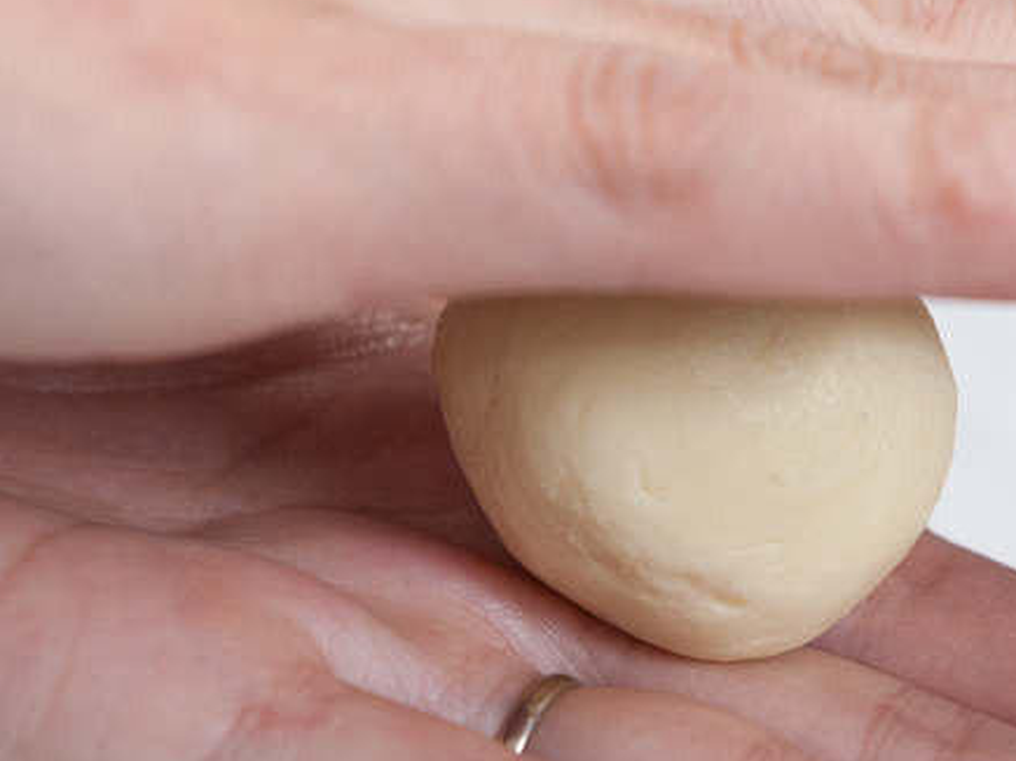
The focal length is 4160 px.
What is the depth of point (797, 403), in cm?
30.1
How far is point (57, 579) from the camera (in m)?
0.28
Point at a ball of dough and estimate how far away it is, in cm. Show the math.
Pixel: (701, 453)
Edge pixels: (448, 424), (944, 481)
Size in pixels = √((944 - 448)² + (481 - 424)²) = 499 px
True size ≈ 3.6 cm
Depth = focal length · true size / size in pixels = 4160 · 3.6 / 499 = 30.0 cm
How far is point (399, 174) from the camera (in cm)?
25.9
